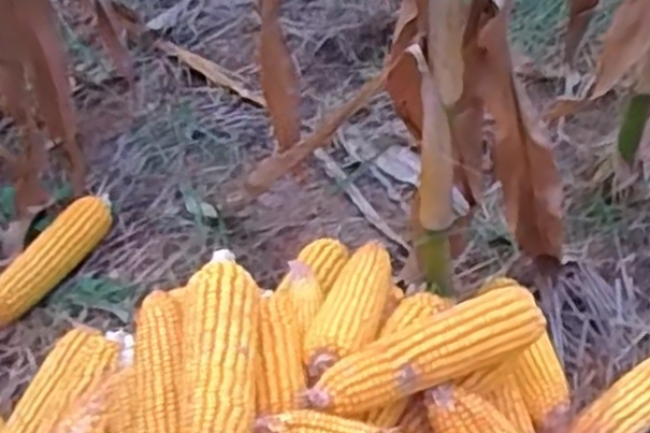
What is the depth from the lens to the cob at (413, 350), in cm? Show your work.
Edge pixels: (312, 407), (536, 304)
Physical span across the line of sight: about 21.7 cm
Span in pixels = sqrt((536 - 312)^2 + (407 - 304)^2) = 247 px
Focal length: about 830 px
Depth = focal length * physical span / span in pixels = 830 * 21.7 / 247 = 72.9 cm
